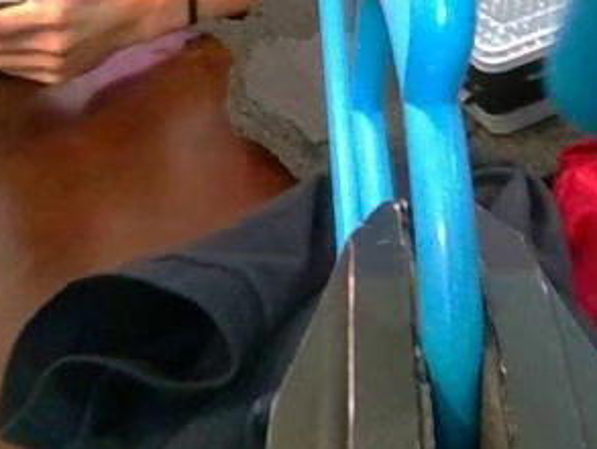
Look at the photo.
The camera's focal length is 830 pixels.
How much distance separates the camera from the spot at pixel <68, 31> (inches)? Roughly 20.8 in
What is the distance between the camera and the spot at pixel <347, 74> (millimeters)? Roughly 148 mm
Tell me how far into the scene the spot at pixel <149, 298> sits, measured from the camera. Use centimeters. Roughly 28.0 cm
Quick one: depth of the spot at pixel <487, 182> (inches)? Roughly 12.7 in
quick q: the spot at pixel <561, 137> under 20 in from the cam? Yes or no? Yes
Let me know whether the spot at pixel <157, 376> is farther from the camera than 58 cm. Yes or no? No
